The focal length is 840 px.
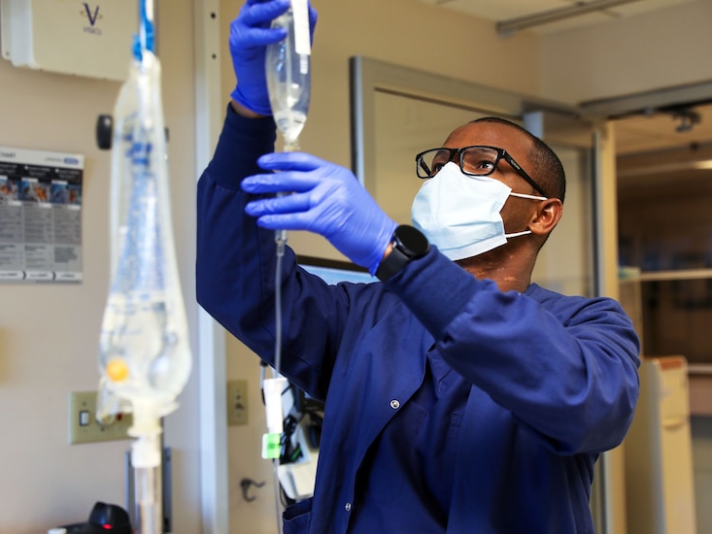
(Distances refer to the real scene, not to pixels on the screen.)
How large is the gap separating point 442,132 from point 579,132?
75cm

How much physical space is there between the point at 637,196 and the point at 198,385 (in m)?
4.73

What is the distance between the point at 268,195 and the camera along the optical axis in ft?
3.38

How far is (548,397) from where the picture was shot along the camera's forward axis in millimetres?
882

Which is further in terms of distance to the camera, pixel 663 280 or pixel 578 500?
pixel 663 280

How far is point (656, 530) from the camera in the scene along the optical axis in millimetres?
3907

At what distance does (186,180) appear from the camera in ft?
7.65

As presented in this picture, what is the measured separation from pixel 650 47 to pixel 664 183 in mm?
2732

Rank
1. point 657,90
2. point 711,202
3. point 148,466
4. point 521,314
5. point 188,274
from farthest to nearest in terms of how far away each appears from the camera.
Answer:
point 711,202, point 657,90, point 188,274, point 521,314, point 148,466

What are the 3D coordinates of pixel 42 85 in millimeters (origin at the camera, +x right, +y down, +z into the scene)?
(-772, -446, 2070)

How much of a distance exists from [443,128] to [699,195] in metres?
3.52

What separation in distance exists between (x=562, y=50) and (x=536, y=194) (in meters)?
2.45

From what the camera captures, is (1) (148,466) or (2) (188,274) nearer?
(1) (148,466)

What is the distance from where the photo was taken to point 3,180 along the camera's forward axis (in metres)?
1.98

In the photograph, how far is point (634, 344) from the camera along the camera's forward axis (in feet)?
3.73

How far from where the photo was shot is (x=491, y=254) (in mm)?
1365

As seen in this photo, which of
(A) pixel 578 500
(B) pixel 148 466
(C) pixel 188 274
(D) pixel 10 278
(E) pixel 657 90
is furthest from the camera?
(E) pixel 657 90

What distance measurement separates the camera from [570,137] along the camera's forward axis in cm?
338

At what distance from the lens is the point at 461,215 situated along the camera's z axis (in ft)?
4.30

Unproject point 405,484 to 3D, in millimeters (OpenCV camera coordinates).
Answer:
(68, 300, 1160)

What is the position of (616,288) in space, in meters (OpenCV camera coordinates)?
(1.14, 0.10, 3.70)

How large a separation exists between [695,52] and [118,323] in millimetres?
3165

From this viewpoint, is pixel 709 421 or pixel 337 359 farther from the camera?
pixel 709 421
